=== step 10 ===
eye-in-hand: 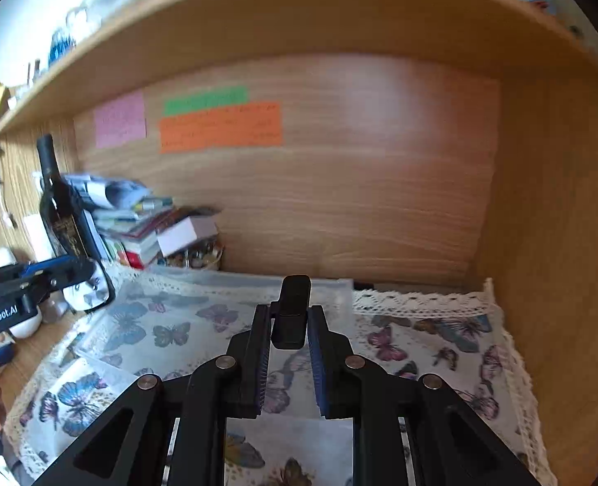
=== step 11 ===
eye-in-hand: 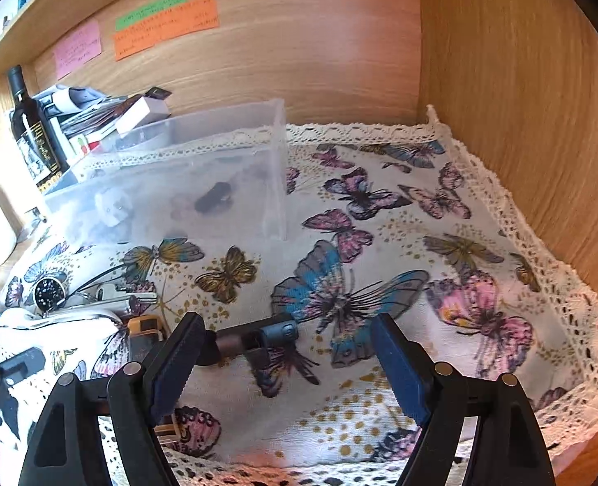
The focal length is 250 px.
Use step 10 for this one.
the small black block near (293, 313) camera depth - 121 mm
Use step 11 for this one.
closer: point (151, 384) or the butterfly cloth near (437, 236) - point (151, 384)
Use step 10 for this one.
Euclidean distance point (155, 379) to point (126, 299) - 335 mm
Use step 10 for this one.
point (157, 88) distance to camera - 304 mm
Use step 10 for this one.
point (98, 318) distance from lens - 278 mm
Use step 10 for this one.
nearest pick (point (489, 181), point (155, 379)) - point (155, 379)
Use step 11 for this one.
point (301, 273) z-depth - 167 mm
